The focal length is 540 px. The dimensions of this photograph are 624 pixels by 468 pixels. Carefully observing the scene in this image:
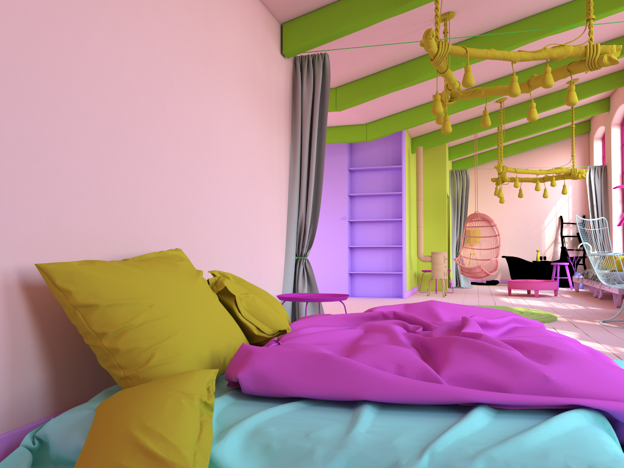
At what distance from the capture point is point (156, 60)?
3.07 m

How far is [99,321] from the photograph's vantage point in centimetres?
207

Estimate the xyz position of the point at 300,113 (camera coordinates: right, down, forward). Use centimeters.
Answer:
(-12, -124, 526)

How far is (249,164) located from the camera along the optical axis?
4324mm

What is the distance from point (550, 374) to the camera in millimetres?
1936

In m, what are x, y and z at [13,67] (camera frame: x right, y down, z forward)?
(-1.17, -0.67, 2.12)

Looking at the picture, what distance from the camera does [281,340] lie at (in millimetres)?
2587

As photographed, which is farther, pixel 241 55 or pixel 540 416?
pixel 241 55

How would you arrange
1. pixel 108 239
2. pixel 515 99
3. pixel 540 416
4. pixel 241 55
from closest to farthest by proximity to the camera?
pixel 540 416 < pixel 108 239 < pixel 241 55 < pixel 515 99

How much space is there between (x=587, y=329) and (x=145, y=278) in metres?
4.97

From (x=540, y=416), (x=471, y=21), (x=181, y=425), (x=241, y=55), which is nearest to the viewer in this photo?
(x=181, y=425)

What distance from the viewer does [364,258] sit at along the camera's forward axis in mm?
9909

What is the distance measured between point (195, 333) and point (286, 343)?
454 millimetres

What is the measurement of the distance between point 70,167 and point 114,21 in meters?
0.84

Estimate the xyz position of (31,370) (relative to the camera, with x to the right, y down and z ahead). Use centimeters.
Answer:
(-114, 53, 219)

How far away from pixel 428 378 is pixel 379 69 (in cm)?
546

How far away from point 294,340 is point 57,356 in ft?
3.39

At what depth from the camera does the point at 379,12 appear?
15.6 feet

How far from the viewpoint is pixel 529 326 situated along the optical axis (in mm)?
2915

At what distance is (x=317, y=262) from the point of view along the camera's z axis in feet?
32.5

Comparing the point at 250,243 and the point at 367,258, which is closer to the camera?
the point at 250,243

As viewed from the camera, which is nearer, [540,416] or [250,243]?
[540,416]

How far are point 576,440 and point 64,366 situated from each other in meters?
2.02
